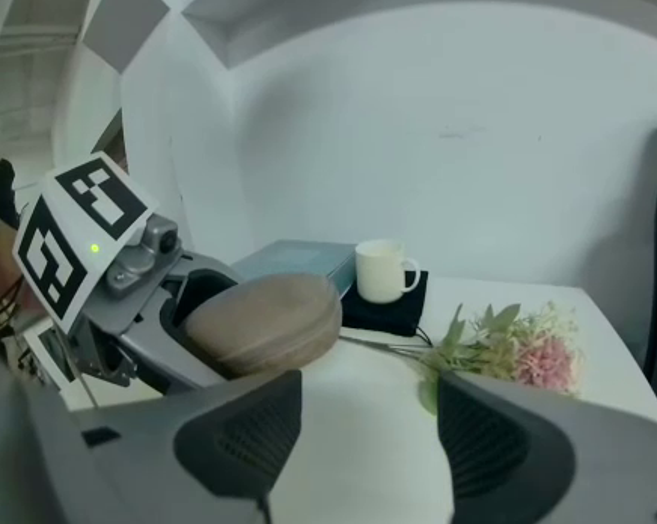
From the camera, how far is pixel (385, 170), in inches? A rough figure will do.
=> 18 inches.
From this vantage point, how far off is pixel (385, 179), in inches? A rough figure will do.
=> About 18 inches.
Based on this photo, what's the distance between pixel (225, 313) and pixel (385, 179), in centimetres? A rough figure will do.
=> Around 42 centimetres.
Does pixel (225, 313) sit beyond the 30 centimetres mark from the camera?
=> No.
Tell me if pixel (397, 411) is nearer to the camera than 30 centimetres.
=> Yes.
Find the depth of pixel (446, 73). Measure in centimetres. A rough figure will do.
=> It's about 32 centimetres away.
